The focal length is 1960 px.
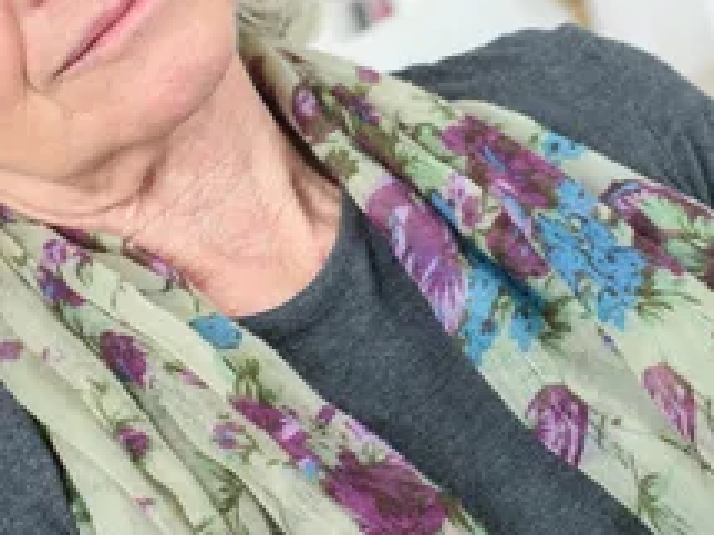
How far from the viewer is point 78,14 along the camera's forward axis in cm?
121

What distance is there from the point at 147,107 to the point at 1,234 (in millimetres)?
168

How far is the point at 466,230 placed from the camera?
1344mm

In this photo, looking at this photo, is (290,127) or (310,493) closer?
(310,493)

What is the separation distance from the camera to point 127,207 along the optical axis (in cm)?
135

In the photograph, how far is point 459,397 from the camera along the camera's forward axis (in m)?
1.29

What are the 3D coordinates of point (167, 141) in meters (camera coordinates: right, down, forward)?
(-0.13, -0.08, 1.32)

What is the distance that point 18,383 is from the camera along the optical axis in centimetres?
122

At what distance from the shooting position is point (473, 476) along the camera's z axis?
1.26 m

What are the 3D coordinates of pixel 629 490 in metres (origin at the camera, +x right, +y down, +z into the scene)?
(0.17, 0.14, 1.24)

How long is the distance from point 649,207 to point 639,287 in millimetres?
79

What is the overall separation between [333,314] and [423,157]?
0.14 meters

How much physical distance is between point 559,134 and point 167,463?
1.44ft

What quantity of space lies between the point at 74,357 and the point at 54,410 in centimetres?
4

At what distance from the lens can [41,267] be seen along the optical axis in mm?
1305

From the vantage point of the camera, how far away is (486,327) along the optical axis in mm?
1284

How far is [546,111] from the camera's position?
4.87ft

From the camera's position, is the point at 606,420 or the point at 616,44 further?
the point at 616,44

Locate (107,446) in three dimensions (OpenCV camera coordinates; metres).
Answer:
(-0.15, 0.11, 1.17)

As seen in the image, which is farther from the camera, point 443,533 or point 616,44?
point 616,44

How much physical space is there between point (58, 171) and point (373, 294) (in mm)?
226
